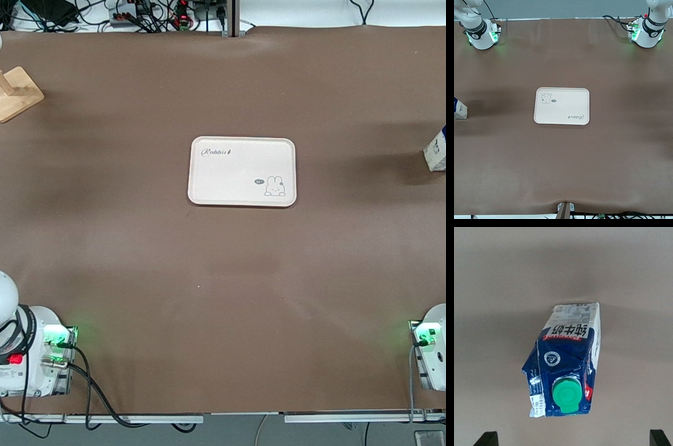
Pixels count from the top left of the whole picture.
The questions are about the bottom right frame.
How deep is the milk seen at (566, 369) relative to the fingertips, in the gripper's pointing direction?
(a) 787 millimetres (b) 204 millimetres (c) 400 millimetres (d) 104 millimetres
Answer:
(d) 104 millimetres
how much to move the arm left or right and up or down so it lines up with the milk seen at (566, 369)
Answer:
14 millimetres left / 19 millimetres up
